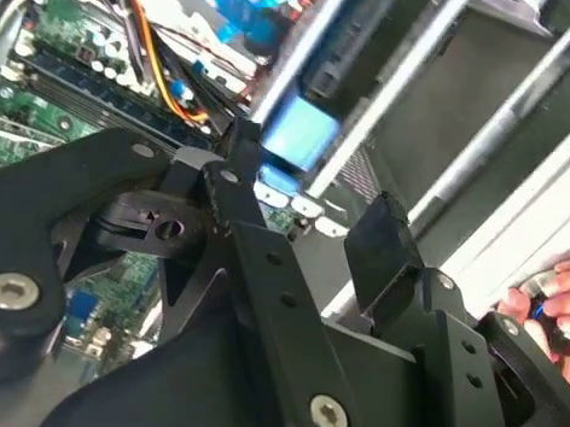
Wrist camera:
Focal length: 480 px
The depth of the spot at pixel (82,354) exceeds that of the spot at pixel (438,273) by 11 inches.
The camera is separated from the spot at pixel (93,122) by 13 inches.
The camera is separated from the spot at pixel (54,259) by 3 inches.
